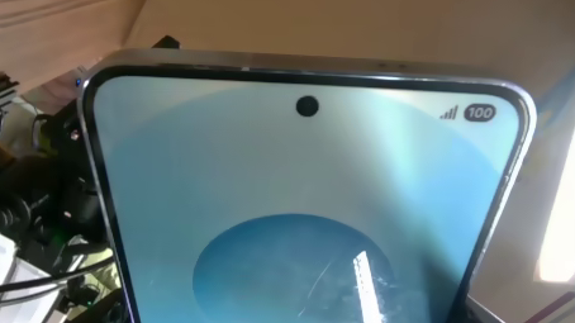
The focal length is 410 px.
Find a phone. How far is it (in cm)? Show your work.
Pixel: (305, 175)
Edges: (105, 220), (495, 220)
Span in the image = 495 - 105 = 390 px
True span: about 7.2 cm
Depth = focal length * true span / span in the image = 410 * 7.2 / 390 = 7.6 cm
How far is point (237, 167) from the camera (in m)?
0.070
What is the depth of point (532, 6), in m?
0.819
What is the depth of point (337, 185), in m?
0.072
